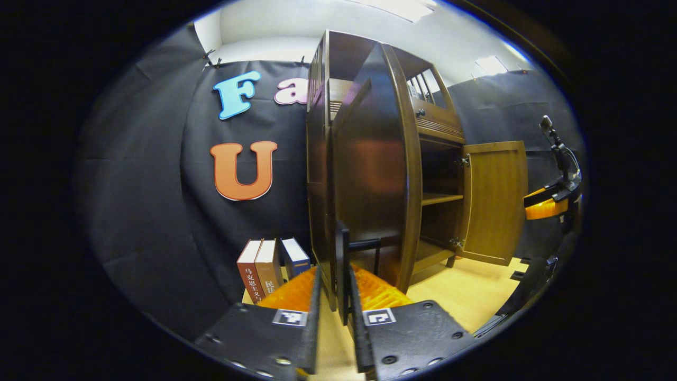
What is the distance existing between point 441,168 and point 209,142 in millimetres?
1098

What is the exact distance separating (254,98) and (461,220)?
117.4 centimetres

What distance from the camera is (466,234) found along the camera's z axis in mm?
519

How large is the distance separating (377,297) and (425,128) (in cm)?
52.3

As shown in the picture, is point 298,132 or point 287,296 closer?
point 287,296

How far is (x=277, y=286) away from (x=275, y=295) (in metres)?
0.306

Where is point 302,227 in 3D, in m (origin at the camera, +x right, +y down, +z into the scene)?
(-0.161, 0.194, 0.814)

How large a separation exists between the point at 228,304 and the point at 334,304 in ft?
2.535

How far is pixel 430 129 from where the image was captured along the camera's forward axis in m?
0.440

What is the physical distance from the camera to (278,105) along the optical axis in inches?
28.81

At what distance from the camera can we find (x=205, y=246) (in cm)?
62.8

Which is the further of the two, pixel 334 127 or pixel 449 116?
pixel 449 116

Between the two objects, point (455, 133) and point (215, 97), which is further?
point (215, 97)

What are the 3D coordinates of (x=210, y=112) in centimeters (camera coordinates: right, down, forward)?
(-64.2, -46.9, 59.6)

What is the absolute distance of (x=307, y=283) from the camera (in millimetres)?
104

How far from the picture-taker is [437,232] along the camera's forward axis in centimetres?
68.4

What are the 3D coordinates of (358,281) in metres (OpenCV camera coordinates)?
(0.016, 0.069, 0.100)

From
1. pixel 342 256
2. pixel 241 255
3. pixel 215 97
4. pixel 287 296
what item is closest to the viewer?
pixel 287 296

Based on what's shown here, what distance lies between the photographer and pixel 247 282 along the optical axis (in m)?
0.292

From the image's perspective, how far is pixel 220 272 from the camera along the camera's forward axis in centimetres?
65.7

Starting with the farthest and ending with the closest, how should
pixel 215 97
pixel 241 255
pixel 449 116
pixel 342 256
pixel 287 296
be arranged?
pixel 215 97 > pixel 449 116 > pixel 241 255 > pixel 342 256 > pixel 287 296

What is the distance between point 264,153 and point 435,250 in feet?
3.100

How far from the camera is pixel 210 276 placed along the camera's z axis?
23.47 inches
